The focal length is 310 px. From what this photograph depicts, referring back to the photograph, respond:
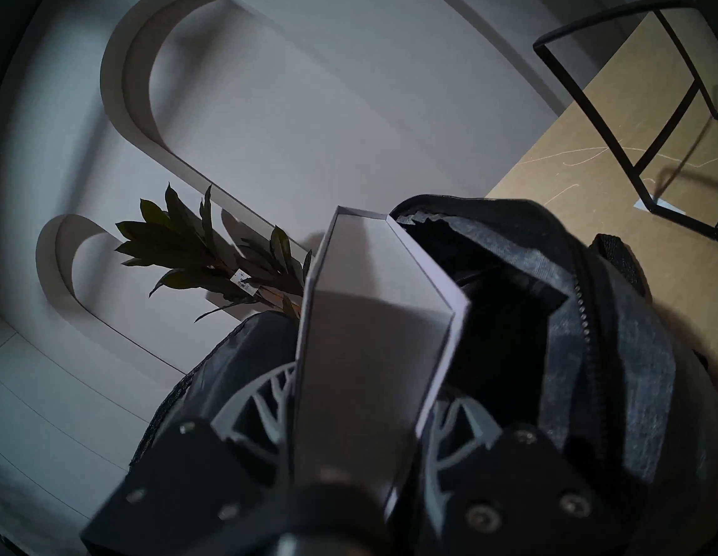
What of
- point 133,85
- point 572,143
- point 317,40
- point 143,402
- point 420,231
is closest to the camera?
point 420,231

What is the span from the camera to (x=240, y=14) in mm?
1220

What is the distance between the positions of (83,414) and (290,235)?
72.79 inches

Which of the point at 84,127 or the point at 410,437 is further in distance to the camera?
the point at 84,127

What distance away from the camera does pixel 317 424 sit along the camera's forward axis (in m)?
0.09

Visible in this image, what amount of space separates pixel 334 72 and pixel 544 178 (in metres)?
1.36

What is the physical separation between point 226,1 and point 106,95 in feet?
2.37

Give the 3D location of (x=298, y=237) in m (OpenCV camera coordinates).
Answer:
(-0.328, -0.222, 1.664)

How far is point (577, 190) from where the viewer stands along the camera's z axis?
261 mm

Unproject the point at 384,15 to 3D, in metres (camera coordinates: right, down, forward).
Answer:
(0.105, -1.057, 1.099)

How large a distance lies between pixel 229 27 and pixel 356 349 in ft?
5.81

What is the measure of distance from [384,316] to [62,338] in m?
2.56

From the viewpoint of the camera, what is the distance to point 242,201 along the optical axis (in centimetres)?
158.3

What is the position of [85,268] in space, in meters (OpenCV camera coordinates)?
(-1.738, -0.071, 1.693)

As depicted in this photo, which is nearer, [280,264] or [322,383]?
[322,383]

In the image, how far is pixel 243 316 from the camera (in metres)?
1.67

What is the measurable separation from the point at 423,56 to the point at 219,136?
1019 mm

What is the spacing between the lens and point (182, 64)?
4.271 feet

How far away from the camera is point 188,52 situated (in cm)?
128.0

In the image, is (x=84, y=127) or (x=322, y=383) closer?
(x=322, y=383)

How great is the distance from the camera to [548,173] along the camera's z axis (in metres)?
0.31

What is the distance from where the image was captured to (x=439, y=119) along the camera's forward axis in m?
1.27

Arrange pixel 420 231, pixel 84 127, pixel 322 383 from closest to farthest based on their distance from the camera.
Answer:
pixel 322 383, pixel 420 231, pixel 84 127
